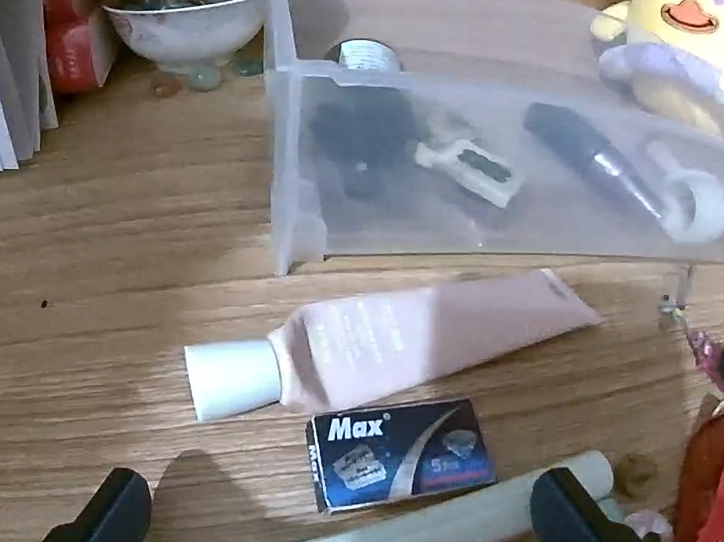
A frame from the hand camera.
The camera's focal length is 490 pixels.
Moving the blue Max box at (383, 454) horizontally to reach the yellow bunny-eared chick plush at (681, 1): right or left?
right
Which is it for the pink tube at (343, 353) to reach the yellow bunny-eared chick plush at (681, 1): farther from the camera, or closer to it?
farther
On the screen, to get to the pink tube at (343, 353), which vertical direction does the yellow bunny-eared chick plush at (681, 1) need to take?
down
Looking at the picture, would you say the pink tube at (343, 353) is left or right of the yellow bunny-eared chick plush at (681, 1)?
left
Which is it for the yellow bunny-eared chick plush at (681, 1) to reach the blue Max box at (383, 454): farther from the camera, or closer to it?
closer
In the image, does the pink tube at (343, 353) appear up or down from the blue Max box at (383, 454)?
up
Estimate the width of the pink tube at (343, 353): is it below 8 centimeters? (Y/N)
Y
